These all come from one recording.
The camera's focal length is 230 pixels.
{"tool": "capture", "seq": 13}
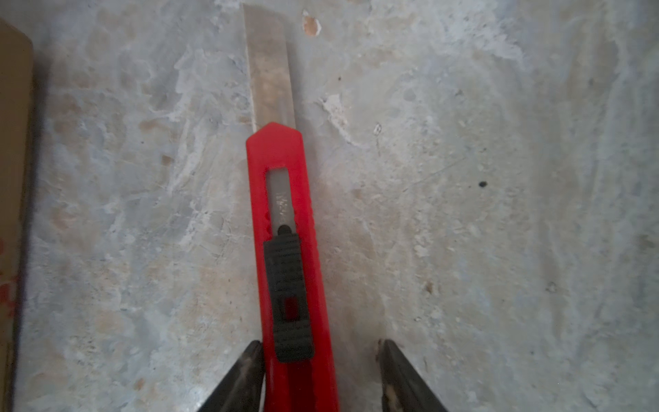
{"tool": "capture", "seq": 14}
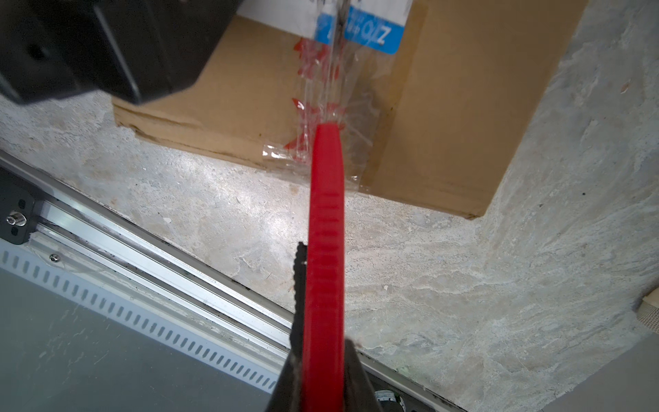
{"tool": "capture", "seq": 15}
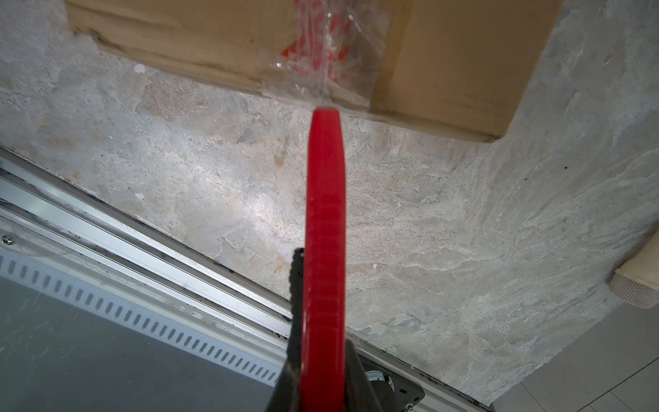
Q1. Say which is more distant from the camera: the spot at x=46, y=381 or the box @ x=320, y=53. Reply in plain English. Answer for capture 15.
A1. The spot at x=46, y=381 sits farther back.

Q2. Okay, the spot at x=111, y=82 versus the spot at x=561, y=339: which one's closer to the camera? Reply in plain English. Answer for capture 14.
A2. Pretty sure it's the spot at x=111, y=82.

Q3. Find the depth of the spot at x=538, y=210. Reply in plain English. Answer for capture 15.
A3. Looks like 11.3 inches.

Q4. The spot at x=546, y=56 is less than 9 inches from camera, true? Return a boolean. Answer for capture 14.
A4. True

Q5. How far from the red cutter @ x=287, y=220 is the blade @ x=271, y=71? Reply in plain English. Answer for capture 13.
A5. My estimate is 2.6 inches.

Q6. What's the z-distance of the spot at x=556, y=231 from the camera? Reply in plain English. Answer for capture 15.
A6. Roughly 11.8 inches.

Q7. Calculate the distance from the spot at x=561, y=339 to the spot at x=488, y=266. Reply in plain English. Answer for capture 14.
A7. It's about 7.3 inches.

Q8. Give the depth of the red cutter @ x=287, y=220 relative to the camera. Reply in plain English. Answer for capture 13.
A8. The depth is 3.5 inches.

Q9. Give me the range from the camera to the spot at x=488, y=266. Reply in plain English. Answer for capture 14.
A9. 11.6 inches or so.

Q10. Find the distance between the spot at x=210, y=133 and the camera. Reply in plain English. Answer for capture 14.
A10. The spot at x=210, y=133 sits about 4.4 inches away.

